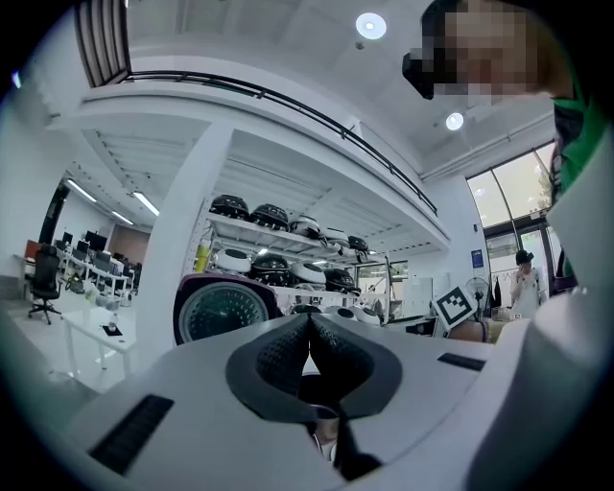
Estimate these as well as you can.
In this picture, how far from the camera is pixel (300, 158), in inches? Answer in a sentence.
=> The camera is separated from pixel (300, 158) by 52.1 in.
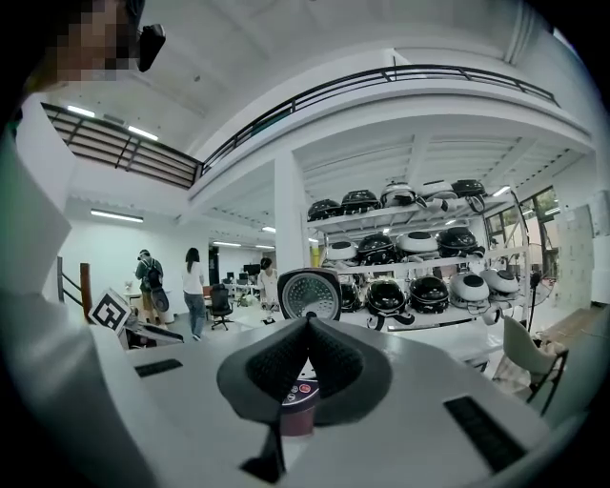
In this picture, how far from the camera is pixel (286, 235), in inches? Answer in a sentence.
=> The camera is separated from pixel (286, 235) by 50.0 in.
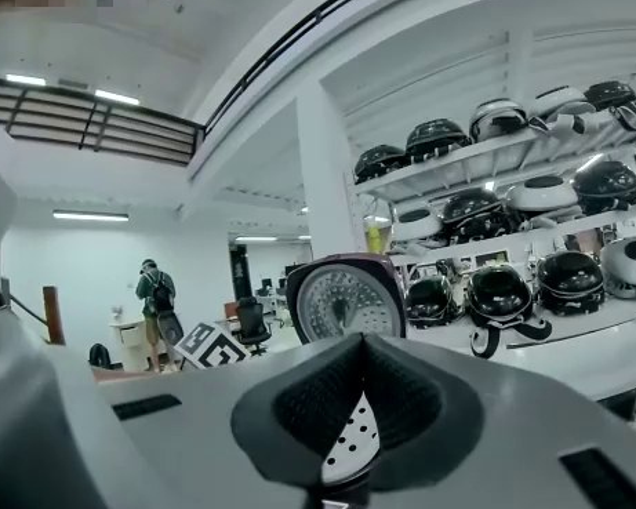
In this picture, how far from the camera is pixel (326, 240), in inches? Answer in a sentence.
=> The camera is separated from pixel (326, 240) by 44.9 in.
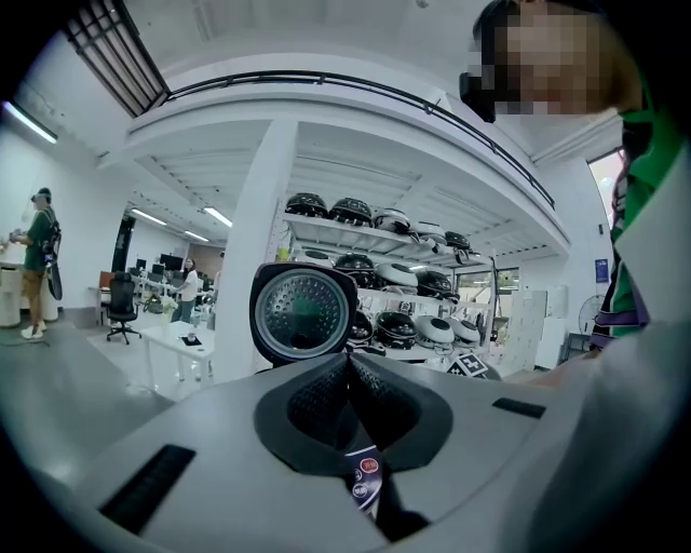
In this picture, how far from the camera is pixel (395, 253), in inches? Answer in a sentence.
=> The camera is separated from pixel (395, 253) by 65.4 in.
